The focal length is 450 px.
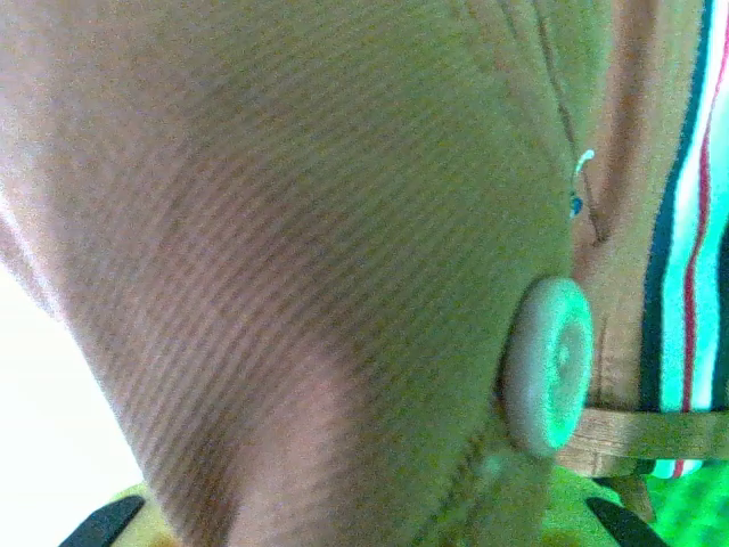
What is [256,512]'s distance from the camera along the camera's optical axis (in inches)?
2.20

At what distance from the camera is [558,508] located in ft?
0.211

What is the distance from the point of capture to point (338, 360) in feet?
0.180

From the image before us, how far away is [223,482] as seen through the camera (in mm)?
61

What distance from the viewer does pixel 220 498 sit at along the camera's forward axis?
6.2cm

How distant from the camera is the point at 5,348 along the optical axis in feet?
0.629

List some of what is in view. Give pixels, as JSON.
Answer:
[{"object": "small round pale button", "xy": [550, 365]}]

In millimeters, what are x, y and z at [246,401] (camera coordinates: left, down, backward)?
(15, 16, -58)

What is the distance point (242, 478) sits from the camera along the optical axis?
0.059 meters

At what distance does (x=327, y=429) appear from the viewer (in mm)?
54

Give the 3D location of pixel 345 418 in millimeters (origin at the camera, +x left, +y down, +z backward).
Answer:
(2, 17, -54)

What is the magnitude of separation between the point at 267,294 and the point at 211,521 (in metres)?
0.031
